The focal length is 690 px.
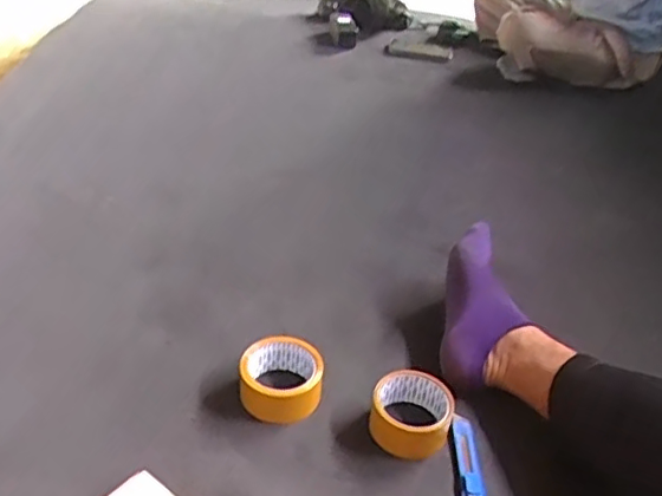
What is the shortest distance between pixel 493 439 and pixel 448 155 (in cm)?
56.3

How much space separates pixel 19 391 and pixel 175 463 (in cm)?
20.4

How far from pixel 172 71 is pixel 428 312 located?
1.117 m

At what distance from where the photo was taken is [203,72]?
1.749 meters

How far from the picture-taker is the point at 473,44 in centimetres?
162.9

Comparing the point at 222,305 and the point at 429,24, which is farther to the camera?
the point at 429,24

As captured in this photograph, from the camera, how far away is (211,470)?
706mm

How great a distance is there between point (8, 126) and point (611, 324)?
1253mm

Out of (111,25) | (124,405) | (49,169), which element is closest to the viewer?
(124,405)

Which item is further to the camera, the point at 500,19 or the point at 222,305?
the point at 500,19

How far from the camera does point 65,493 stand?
2.226ft

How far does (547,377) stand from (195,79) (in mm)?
1287

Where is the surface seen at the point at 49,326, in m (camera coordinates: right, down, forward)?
(-0.359, 0.100, 0.884)

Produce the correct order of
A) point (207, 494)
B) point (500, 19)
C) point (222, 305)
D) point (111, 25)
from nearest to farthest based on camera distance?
point (207, 494), point (222, 305), point (111, 25), point (500, 19)

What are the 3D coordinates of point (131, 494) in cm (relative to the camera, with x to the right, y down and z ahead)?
(-18.5, 22.9, 64.5)

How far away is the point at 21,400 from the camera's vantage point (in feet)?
2.491

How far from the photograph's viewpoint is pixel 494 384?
2.571ft

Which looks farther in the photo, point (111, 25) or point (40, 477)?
point (111, 25)

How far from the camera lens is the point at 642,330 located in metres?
1.491

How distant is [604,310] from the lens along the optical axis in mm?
1436

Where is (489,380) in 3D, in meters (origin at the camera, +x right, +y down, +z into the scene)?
(0.180, 0.151, 0.787)

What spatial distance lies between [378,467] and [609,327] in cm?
95.5

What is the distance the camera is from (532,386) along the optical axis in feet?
2.531
